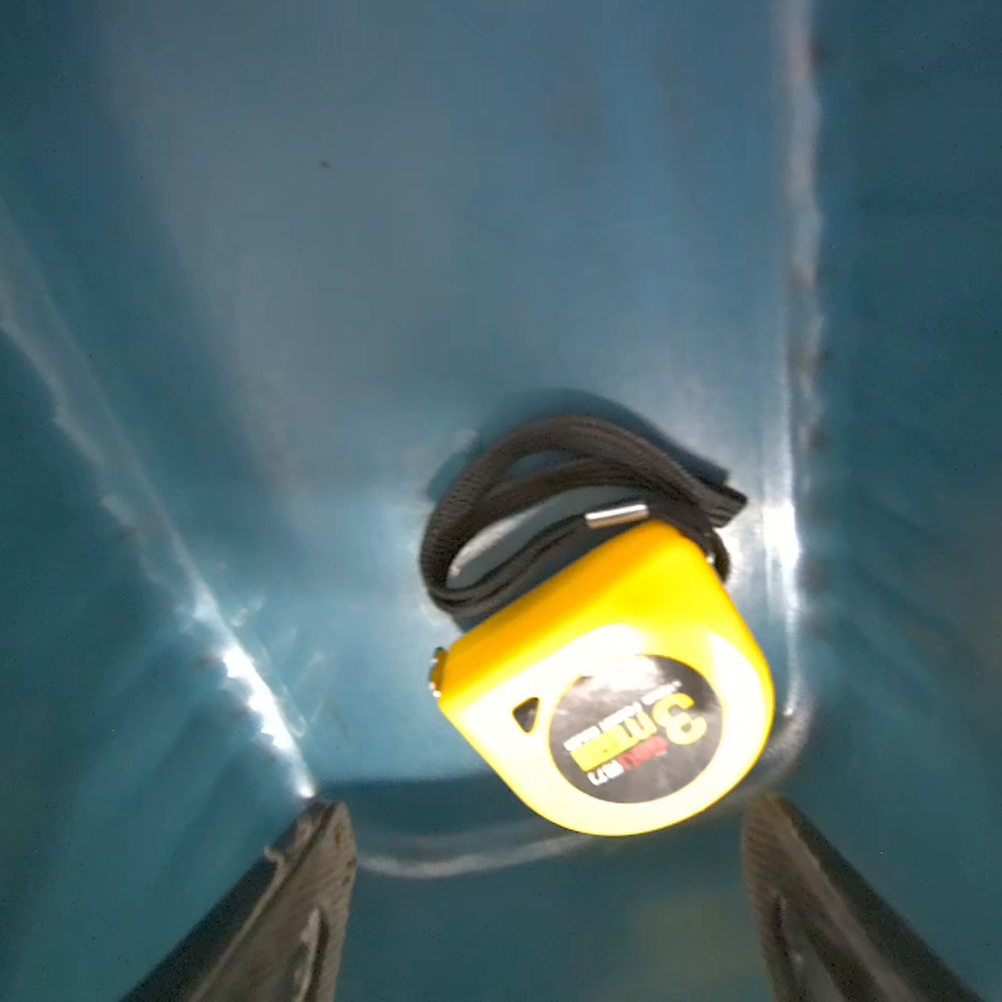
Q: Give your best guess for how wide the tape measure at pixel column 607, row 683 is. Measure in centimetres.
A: 5.3 cm
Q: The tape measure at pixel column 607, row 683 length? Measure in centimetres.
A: 8.0 cm
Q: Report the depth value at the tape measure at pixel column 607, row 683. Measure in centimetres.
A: 10.2 cm
